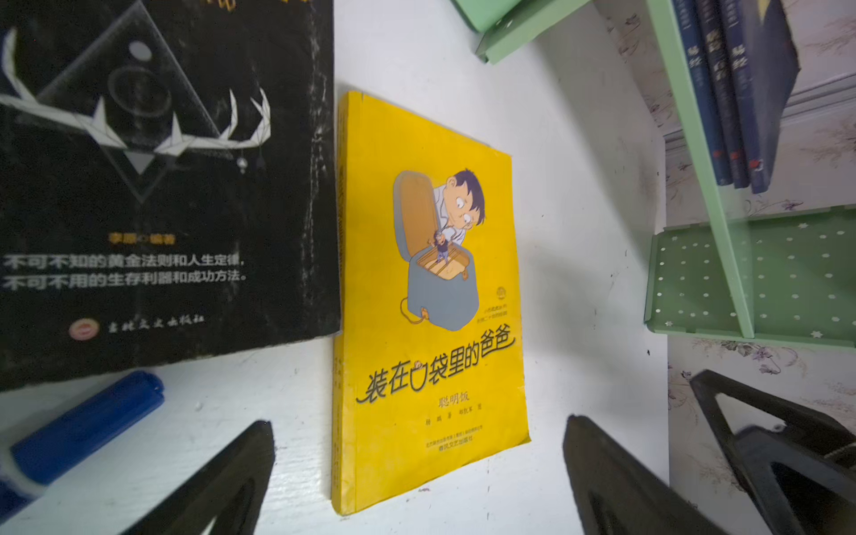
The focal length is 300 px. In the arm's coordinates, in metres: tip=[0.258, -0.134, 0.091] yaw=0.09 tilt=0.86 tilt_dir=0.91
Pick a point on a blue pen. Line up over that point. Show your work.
Blue pen: pixel (88, 426)
Going straight down, the gripper lands at: (318, 382)
Offset right in the picture ≈ -0.081 m
Offset up in the picture ≈ 0.001 m
Picture right, in the arm's axes = (cos(yaw), sin(yaw)) = (cos(0.09), sin(0.09)) = (0.996, 0.090)
Picture up, in the arm's axes = (-sin(yaw), cos(yaw)) = (-0.090, 0.996)
Move = offset right × picture right + offset up × picture up = -0.081 × (0.996, 0.090) + 0.001 × (-0.090, 0.996) = (-0.081, -0.006) m
New position = tip + move = (0.258, -0.134) + (-0.081, -0.006) = (0.177, -0.140) m
Length of the move = √((-0.081)² + (-0.006)²) = 0.081 m
Already lined up (within 0.02 m)? 0.081 ≥ 0.02, so no
